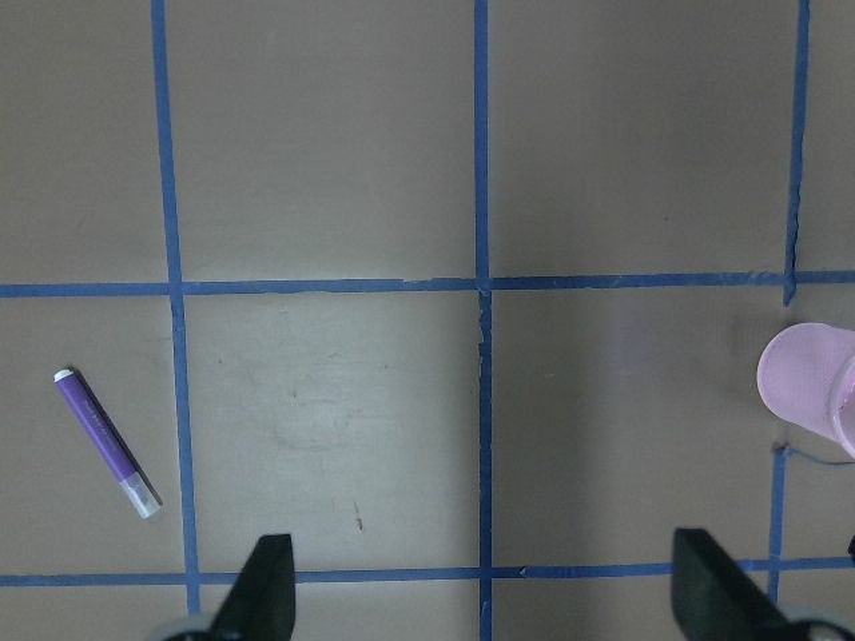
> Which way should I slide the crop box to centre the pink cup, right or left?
right
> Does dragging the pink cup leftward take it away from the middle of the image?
no
